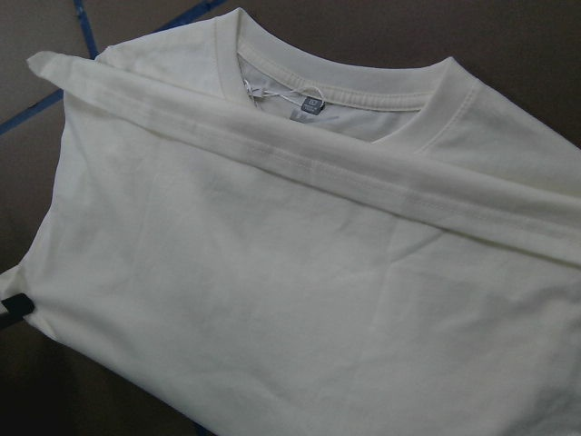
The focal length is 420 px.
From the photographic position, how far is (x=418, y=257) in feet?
0.95

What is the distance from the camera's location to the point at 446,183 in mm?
273

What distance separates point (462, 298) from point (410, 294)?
33 mm

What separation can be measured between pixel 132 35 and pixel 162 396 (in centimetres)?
31.6

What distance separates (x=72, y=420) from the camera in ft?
1.44

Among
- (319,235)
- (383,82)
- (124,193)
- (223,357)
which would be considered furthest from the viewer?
(124,193)

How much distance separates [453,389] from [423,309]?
2.15 inches

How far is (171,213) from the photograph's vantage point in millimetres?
360

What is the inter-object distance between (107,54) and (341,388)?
0.34 m

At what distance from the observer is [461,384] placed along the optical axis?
277mm

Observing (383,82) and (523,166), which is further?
(383,82)

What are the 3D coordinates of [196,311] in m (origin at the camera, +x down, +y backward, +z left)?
(0.079, -0.352, 0.080)

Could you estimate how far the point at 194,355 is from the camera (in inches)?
13.87

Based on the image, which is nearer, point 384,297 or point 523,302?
point 523,302

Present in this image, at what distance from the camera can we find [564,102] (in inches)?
9.98

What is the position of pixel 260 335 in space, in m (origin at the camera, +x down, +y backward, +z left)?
(0.093, -0.327, 0.025)

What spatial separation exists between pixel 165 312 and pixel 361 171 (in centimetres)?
20.8

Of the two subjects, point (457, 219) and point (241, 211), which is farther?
point (241, 211)

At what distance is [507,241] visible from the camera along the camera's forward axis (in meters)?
0.27

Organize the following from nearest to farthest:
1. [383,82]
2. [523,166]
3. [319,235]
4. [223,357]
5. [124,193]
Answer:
[523,166] < [383,82] < [319,235] < [223,357] < [124,193]

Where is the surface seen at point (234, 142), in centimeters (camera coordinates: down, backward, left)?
(-5.9, -33.1, 4.5)

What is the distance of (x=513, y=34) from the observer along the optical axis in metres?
0.26

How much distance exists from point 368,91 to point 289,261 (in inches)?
5.41
